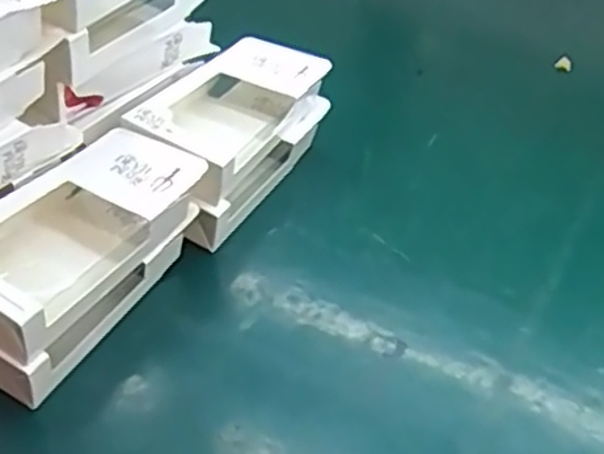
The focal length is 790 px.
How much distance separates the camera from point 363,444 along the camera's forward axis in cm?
51.0

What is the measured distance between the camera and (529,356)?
0.584 m

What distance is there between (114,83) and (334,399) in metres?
0.298

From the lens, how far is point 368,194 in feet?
2.297

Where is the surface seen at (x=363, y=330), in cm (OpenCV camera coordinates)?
(4.5, 7.5, 57.9)

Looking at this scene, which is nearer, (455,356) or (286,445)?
(286,445)

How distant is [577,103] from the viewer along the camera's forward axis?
2.764ft

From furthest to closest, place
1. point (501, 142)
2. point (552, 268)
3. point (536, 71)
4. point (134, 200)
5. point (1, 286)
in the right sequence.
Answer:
point (536, 71) > point (501, 142) > point (552, 268) > point (134, 200) > point (1, 286)

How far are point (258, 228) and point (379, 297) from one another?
12.9cm

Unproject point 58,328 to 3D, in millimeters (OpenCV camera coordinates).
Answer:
(-156, 65, 502)

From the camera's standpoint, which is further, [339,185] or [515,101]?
[515,101]

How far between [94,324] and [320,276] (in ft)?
0.574

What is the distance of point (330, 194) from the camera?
2.280 feet

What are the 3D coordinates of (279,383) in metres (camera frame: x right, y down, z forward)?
(-0.015, 0.106, 0.534)

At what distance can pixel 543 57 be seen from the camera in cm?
90.7

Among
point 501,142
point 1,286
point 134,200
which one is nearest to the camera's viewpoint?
point 1,286

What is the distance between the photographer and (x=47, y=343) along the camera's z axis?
49.8 centimetres

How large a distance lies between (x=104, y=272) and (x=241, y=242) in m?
0.165

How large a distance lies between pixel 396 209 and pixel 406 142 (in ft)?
0.325

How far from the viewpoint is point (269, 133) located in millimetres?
649

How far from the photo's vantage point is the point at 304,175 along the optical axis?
71.4 cm

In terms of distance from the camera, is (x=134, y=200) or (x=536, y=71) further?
(x=536, y=71)

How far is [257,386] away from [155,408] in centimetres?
6.9
